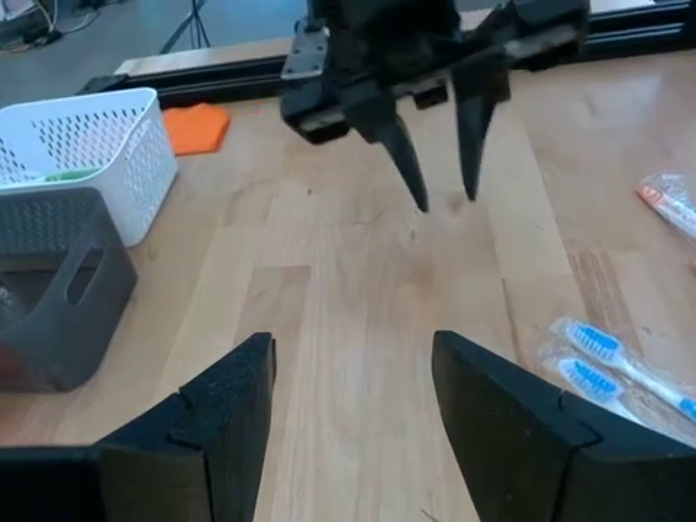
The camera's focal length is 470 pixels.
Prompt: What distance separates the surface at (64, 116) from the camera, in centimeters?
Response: Maybe 46.6 centimeters.

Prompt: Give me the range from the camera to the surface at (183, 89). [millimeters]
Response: Depth: 593 millimeters.

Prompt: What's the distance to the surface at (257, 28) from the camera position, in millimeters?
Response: Roughly 2921 millimeters.

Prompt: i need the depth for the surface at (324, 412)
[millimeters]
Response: 285 millimeters from the camera.

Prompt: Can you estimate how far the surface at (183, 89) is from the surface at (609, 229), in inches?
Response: It comes to 20.0 inches.

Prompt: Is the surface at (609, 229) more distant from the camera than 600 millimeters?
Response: no

